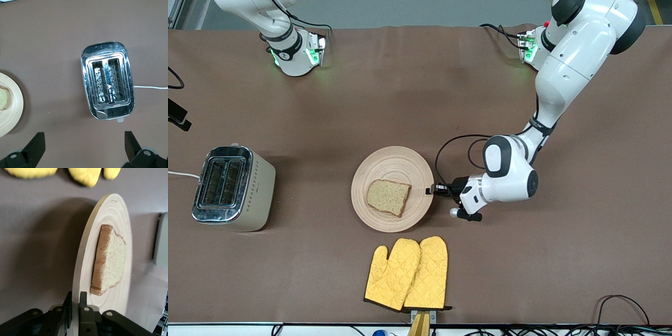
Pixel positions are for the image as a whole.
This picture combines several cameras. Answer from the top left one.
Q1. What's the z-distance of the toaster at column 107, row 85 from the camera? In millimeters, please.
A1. It's roughly 423 mm from the lens.

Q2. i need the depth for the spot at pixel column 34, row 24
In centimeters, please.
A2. About 61.3 cm.

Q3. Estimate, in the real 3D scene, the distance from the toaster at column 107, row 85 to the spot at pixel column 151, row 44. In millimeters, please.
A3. They're about 325 mm apart.

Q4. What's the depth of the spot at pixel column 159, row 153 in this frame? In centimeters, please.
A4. That's 60.2 cm.

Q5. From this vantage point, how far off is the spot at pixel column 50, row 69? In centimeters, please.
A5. About 61.9 cm.

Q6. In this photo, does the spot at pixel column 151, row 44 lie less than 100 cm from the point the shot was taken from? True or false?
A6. true

